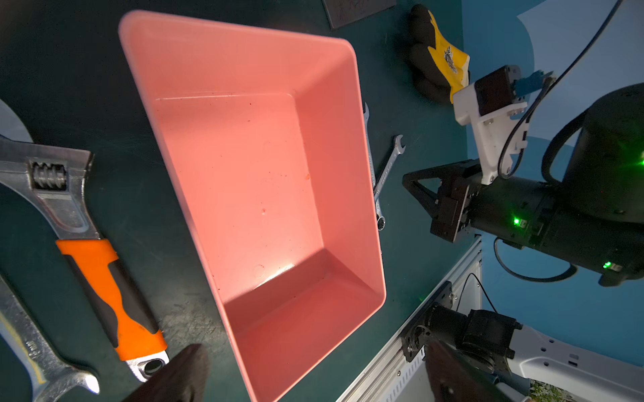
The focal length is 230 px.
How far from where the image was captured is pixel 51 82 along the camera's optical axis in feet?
0.463

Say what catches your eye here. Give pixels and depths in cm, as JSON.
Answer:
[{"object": "orange-handled wrench", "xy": [108, 292], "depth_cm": 15.8}, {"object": "box", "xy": [244, 174], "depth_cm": 21.9}]

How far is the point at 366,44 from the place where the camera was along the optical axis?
303 millimetres

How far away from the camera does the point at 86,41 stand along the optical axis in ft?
0.487

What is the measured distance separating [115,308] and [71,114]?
12.7 cm

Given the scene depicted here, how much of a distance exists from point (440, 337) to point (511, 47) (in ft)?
1.818

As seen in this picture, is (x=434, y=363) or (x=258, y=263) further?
(x=258, y=263)

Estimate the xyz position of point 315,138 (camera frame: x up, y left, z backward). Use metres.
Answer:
(0.072, 0.004, -0.245)

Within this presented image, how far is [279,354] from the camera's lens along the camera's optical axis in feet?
0.673

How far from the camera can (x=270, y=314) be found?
0.815 ft

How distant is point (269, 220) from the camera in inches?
9.49

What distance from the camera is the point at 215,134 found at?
200 millimetres

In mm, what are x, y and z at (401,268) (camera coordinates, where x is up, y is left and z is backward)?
(-100, -150, -408)

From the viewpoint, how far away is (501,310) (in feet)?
2.137

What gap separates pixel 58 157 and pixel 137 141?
4.3 cm

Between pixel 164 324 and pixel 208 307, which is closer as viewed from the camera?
pixel 164 324

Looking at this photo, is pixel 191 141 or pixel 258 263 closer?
pixel 191 141

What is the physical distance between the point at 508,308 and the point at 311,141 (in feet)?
2.451
